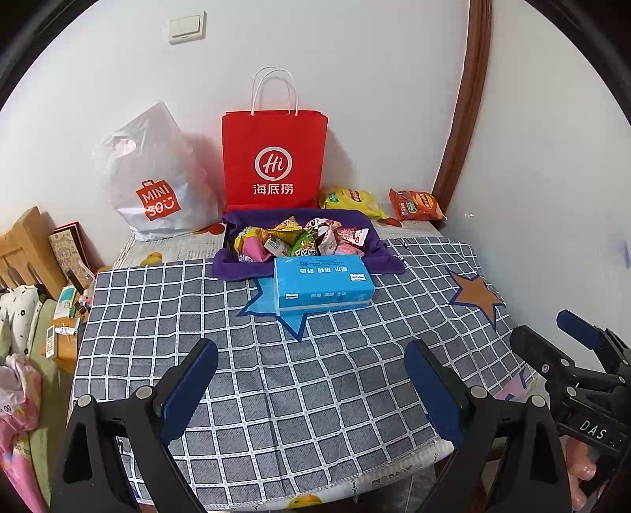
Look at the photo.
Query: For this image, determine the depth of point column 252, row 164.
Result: 49.7 centimetres
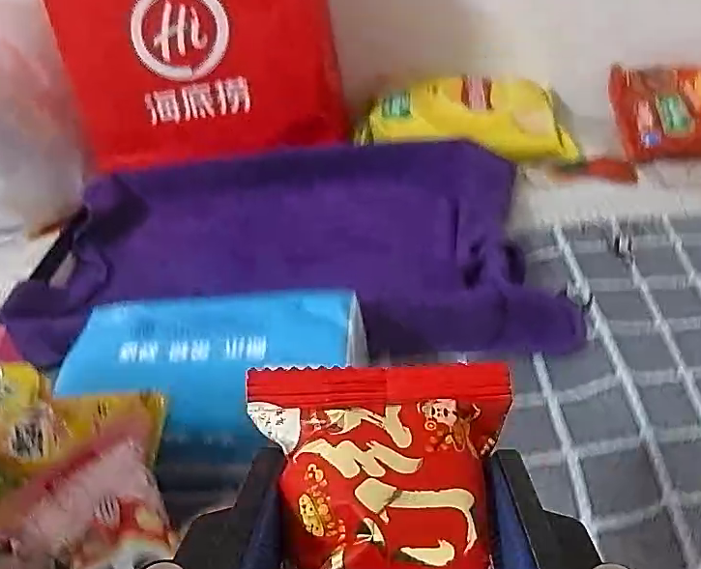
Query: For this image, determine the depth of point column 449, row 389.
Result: 11.4 centimetres
